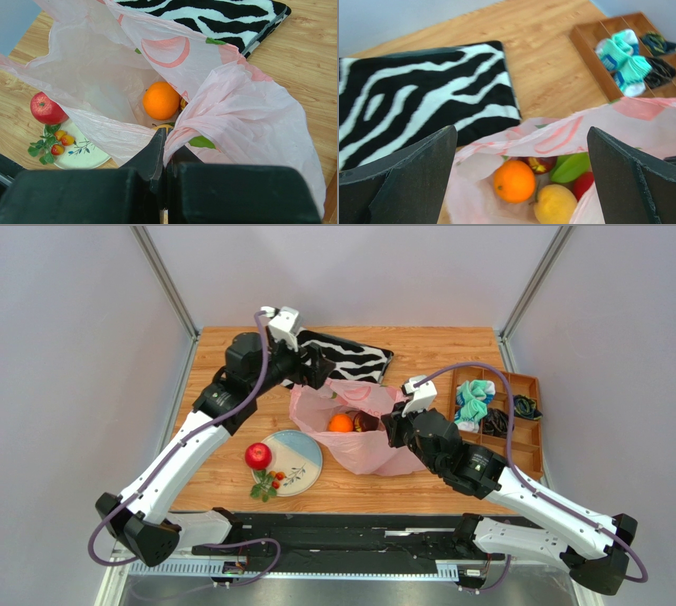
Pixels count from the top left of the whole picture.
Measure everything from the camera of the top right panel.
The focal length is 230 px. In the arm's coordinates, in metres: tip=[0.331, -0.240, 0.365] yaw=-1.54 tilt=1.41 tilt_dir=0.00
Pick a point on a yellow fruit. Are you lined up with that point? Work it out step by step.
Yellow fruit: at (554, 207)
Going straight down, the gripper lands at: (495, 202)
Offset right in the image ≈ 0.100 m
Offset up in the image ≈ -0.008 m
Image right, in the arm's axes = (cos(yaw), sin(yaw)) = (cos(-1.54), sin(-1.54)) = (0.031, -1.000)
Image up, in the arm's axes = (-sin(yaw), cos(yaw)) = (1.000, 0.031)
Move = offset right * image right + offset up * image up = 0.100 * (0.031, -1.000) + (-0.008) * (1.000, 0.031) = (-0.005, -0.100) m
Goal = tip + move = (0.331, -0.240) + (-0.005, -0.100) = (0.326, -0.340) m
Length of the move = sqrt((-0.005)^2 + (-0.100)^2) = 0.100 m
Lined up (within 0.02 m)? 0.100 >= 0.02, so no
